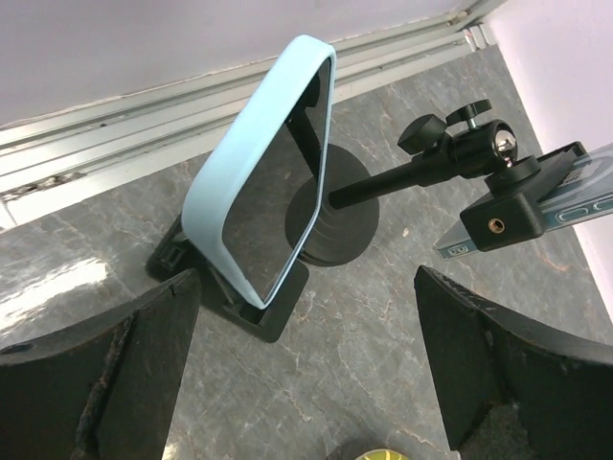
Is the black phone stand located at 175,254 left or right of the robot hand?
left
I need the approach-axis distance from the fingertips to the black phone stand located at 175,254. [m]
0.071 m
